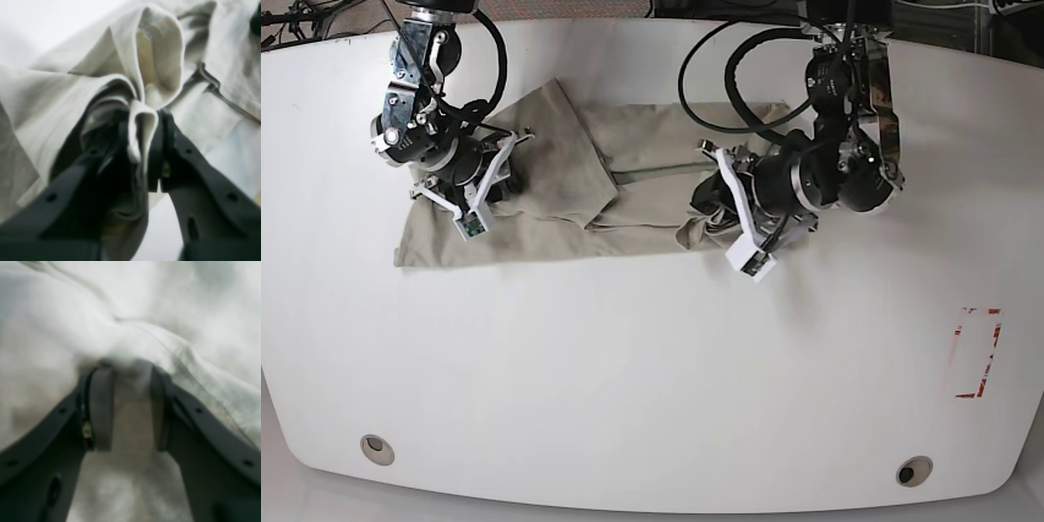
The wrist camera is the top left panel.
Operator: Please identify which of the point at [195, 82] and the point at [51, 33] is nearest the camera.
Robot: point at [51, 33]
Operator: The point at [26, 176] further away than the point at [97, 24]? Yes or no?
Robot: No.
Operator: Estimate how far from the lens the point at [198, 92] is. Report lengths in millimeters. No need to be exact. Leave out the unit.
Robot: 216
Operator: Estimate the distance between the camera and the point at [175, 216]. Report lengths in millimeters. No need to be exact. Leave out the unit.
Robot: 218
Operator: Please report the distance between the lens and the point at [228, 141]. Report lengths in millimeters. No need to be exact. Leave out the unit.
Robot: 234
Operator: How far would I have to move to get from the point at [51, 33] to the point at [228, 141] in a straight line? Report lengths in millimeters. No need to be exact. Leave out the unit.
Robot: 222
